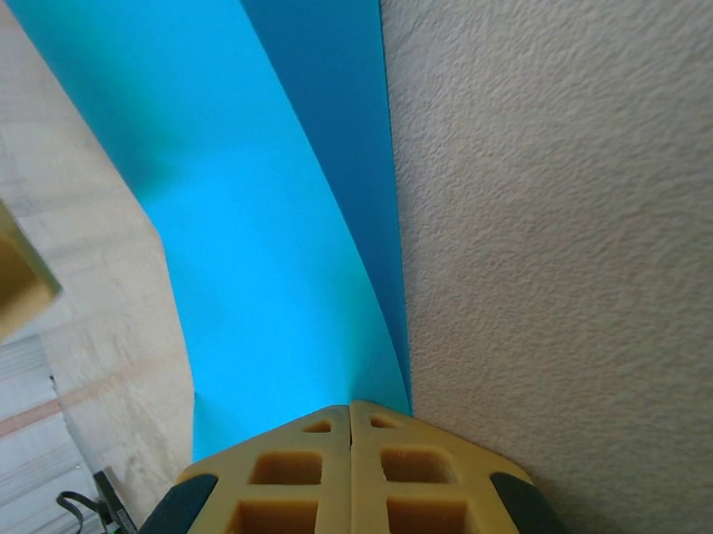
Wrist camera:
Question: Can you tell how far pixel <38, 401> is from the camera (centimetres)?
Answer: 63.2 centimetres

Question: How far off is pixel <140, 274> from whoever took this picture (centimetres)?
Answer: 15.7 centimetres

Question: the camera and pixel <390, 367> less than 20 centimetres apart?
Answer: Yep

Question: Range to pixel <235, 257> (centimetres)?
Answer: 9.7 centimetres

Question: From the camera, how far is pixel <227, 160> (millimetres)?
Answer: 85 millimetres

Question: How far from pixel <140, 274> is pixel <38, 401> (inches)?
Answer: 25.2 inches

